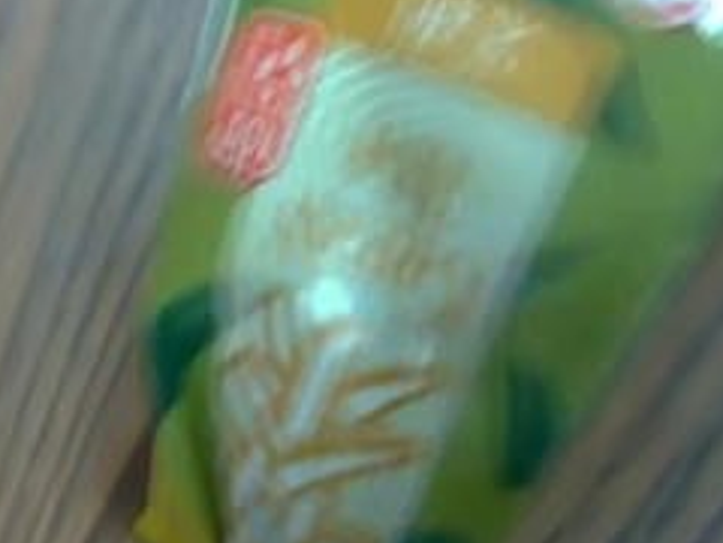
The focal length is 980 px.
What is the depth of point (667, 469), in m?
0.138
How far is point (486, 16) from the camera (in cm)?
8.4
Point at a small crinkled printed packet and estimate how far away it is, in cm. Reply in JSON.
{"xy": [525, 7], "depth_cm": 8.3}
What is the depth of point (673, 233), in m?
0.086
